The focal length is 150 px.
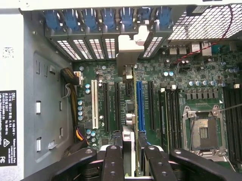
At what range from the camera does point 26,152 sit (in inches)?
5.15

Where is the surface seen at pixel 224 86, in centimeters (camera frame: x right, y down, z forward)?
(19.4, -1.0, 27.6)

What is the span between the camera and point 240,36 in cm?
24.0

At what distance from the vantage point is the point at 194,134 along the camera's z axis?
269 mm

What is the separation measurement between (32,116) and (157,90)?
0.20 meters

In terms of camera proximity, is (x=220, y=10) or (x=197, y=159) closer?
(x=197, y=159)

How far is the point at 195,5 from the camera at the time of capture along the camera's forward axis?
139 mm

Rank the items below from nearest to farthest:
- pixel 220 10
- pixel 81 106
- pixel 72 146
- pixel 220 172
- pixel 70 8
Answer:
1. pixel 220 172
2. pixel 70 8
3. pixel 220 10
4. pixel 72 146
5. pixel 81 106

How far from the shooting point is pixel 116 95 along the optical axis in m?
0.27

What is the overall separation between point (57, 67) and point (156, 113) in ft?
0.60

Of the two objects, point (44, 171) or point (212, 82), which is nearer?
point (44, 171)

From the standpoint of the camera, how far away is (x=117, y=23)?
169 mm

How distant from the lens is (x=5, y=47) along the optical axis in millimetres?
130

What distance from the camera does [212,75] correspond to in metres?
0.28

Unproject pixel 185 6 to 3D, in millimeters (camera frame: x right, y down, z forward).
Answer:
(67, -89, 152)

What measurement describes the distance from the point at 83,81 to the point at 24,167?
0.17 meters

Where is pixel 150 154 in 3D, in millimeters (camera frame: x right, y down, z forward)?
(20, 42, 99)

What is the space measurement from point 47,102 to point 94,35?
96mm

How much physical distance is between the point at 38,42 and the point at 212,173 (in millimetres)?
186

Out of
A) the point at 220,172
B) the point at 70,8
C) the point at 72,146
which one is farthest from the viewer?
the point at 72,146

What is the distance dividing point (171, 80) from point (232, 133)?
0.490 ft

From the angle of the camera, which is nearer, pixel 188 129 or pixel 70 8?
pixel 70 8

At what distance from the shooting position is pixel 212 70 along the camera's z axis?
0.28 meters
